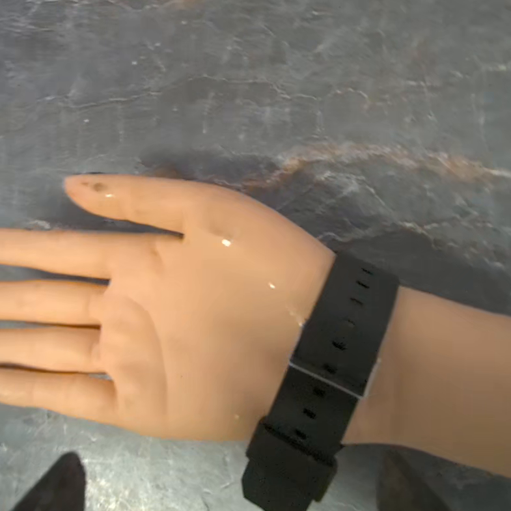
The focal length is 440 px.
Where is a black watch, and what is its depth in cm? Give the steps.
Position in the image: (295, 444)
Edges: (285, 374), (355, 406)
Size in pixels = sqrt((355 - 285)^2 + (406 - 374)^2) = 77 px
Physical size ≈ 2.1 cm
Distance from the camera = focal length * physical size / size in pixels = 440 * 2.1 / 77 = 12.0 cm
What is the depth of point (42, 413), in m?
0.202
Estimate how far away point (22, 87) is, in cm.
24.9
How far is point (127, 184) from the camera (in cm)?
16.3
